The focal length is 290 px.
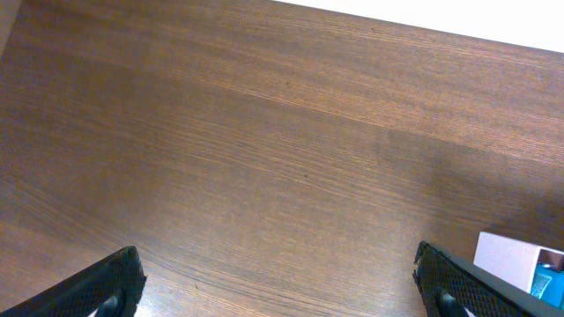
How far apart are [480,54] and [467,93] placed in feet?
0.194

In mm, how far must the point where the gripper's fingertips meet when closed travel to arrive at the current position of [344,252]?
304

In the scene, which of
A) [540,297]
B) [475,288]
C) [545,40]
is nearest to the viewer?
[475,288]

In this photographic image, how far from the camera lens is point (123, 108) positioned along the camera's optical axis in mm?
435

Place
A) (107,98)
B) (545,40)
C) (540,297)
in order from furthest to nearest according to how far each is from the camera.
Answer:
(107,98) → (545,40) → (540,297)

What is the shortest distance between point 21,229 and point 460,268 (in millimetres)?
578

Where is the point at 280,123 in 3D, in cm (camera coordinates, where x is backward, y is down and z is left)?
(-40.4, -5.0, 0.3)

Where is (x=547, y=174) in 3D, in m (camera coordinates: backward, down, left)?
(-0.356, 0.020, -0.333)

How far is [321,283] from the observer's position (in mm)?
373

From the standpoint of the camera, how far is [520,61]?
0.376 m

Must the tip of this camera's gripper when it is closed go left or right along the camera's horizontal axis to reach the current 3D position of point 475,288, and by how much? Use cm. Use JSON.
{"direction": "right", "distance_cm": 4.7}

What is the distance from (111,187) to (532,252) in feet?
1.696

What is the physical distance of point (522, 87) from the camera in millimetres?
372

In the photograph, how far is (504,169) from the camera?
0.363 meters

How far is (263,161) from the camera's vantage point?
40.1 centimetres

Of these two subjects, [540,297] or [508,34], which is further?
[508,34]

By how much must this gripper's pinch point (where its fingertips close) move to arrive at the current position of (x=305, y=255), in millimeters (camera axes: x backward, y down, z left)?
(-284, 95, -31)

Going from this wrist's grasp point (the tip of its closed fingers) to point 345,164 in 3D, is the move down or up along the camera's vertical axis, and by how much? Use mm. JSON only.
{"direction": "up", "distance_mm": 27}

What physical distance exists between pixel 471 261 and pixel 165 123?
455 millimetres

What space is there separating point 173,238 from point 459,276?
395 millimetres

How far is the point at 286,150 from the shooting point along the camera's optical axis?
399 millimetres

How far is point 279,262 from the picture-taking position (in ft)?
1.255

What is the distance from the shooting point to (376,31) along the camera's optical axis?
403 mm

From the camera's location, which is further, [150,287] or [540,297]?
[150,287]

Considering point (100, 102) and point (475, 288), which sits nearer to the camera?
point (475, 288)

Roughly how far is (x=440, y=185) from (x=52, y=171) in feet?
1.855

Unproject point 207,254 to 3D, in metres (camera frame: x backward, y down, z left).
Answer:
(-0.395, 0.131, 0.104)
